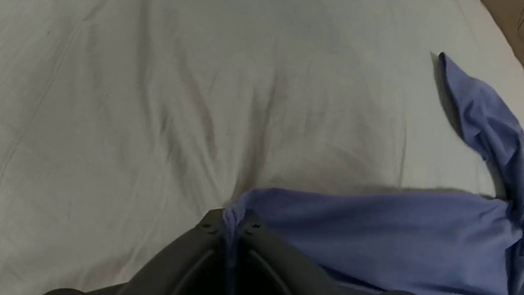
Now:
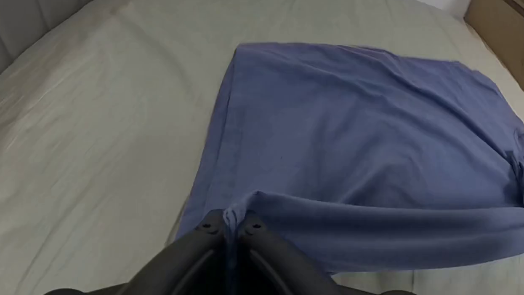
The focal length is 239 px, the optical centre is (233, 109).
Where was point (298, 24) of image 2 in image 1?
out of view
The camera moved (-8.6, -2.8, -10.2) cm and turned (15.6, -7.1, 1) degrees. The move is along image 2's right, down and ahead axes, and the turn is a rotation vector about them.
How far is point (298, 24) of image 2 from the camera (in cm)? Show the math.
Match in image 1: out of view, so can't triangulate
Depth: about 46.2 cm
